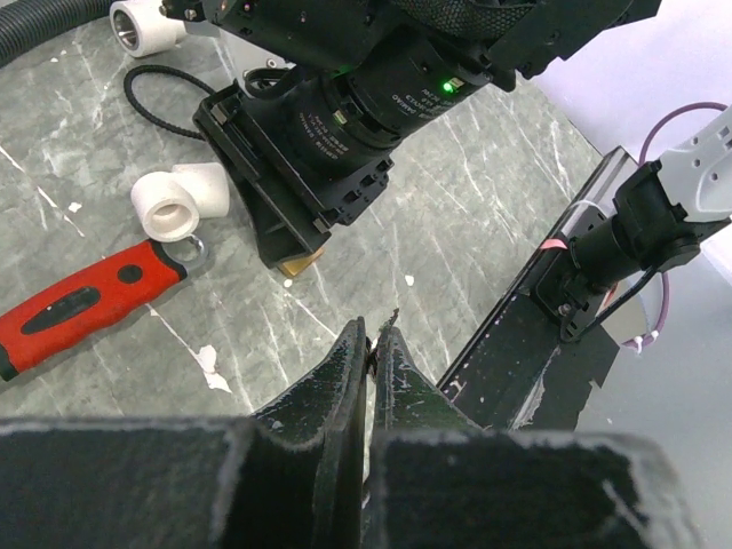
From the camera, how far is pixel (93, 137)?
34.8cm.
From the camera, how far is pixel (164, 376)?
30.0cm.
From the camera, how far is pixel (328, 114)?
24.5cm.
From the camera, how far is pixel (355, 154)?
26.1cm.
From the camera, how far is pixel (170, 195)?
30.7cm.
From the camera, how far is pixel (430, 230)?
45.4cm.
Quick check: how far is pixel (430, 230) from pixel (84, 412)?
30.1cm.
